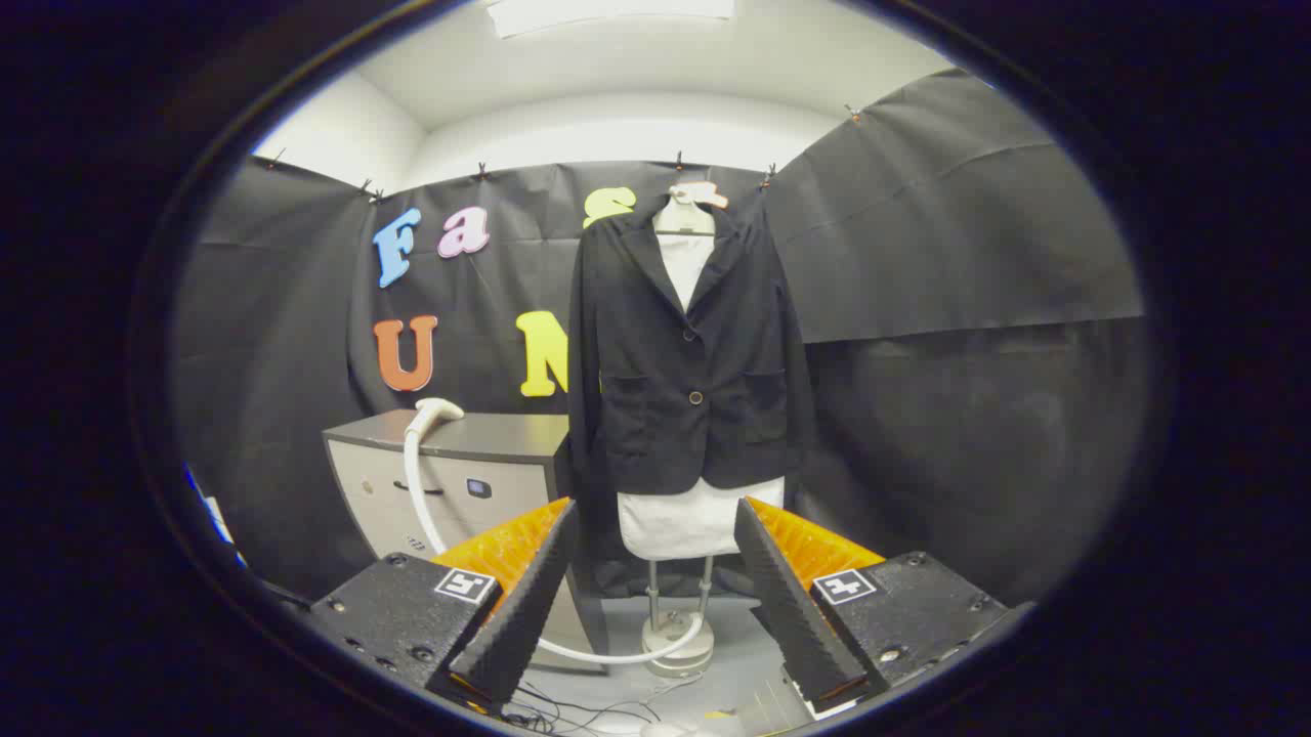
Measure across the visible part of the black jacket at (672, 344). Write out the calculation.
Real span ≈ 44.5 cm
Edge pixels: (568, 350), (799, 337)
Span in pixels = √((799 − 568)² + (350 − 337)²) = 231 px
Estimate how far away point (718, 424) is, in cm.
56.4
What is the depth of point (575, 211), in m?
1.00
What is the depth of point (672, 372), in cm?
55.7
